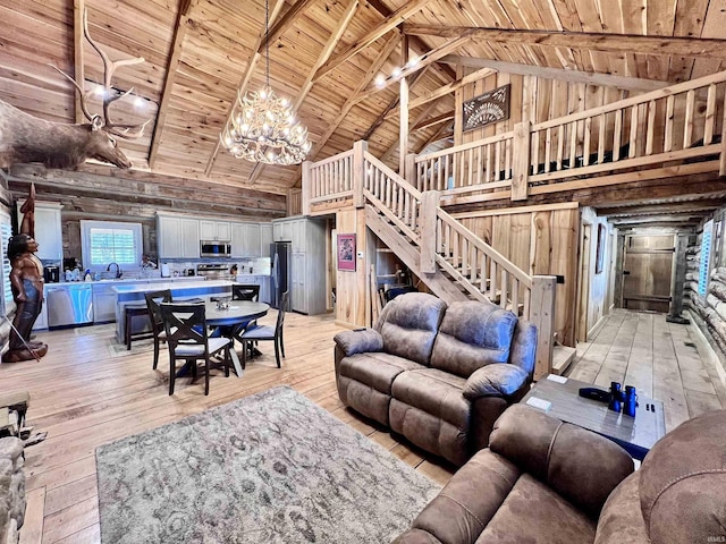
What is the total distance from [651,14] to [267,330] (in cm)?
542

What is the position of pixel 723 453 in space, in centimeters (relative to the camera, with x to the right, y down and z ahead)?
(88, 45, 74)

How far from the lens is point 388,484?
197cm

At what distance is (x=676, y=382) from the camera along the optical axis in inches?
130

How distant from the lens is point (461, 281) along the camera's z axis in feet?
13.0

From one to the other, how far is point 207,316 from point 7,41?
15.9 feet

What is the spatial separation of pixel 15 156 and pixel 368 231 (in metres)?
4.47

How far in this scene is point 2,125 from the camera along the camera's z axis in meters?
2.81

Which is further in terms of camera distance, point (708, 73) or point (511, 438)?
point (708, 73)

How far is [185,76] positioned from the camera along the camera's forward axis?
533cm

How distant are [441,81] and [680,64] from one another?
4.49m

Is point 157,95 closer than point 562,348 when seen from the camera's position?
No

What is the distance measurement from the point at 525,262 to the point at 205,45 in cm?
636

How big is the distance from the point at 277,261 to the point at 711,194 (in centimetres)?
763

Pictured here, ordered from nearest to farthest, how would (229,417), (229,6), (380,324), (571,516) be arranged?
(571,516)
(229,417)
(380,324)
(229,6)

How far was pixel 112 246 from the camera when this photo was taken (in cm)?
650

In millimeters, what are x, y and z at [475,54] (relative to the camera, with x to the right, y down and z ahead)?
(2045, -3935, 5492)

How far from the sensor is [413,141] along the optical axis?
9328 millimetres

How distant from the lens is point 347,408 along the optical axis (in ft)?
9.62

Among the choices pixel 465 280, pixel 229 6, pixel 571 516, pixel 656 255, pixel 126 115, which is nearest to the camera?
pixel 571 516

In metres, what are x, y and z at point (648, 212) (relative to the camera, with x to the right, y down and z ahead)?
(4.78, -1.00, 5.08)

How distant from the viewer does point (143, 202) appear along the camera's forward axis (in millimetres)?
6918

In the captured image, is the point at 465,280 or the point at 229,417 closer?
the point at 229,417
